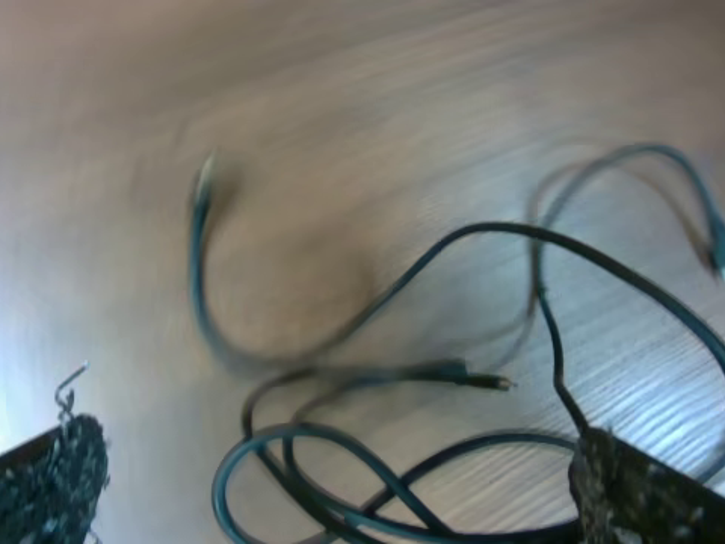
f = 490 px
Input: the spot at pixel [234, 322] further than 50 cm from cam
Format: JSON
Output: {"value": false}
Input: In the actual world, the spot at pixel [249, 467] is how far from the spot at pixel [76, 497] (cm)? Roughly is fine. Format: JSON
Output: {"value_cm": 22}
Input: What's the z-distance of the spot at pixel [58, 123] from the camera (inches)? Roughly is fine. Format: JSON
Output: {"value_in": 10}
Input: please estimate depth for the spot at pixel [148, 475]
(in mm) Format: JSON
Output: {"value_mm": 270}
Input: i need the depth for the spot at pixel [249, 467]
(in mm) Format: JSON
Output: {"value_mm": 286}
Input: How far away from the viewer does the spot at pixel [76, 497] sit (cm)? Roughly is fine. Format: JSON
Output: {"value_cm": 8}
